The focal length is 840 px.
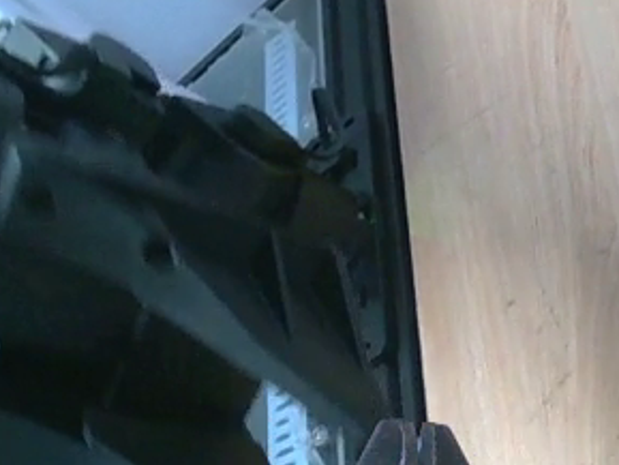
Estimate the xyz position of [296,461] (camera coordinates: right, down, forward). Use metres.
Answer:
(-0.008, 0.145, 0.527)

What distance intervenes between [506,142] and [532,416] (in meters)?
0.175

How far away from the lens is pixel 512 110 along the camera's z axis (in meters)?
0.511

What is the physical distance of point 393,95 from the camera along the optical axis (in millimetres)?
619

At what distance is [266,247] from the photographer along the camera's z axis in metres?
0.260

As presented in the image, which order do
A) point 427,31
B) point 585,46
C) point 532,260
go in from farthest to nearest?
point 427,31 > point 585,46 > point 532,260

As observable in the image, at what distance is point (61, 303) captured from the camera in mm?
248

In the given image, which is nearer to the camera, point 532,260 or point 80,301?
point 80,301

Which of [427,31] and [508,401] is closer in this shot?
[508,401]

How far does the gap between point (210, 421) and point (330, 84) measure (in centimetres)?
43.2

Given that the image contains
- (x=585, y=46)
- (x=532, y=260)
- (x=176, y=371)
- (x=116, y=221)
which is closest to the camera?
(x=116, y=221)

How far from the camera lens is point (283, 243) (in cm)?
26.8

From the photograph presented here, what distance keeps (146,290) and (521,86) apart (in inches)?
13.56

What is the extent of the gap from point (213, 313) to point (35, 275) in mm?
51

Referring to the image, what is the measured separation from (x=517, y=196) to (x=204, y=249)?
0.278 m

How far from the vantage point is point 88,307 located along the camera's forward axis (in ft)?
0.829

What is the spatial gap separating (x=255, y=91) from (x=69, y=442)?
55.4cm

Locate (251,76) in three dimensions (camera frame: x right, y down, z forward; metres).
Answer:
(-0.049, -0.138, 0.793)

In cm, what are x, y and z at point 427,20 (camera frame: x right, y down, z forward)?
(8.6, -15.1, 61.9)

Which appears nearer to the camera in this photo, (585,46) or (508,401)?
(508,401)

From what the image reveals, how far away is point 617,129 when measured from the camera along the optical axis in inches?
17.34

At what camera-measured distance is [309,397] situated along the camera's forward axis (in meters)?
0.220

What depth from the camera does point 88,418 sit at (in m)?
0.257
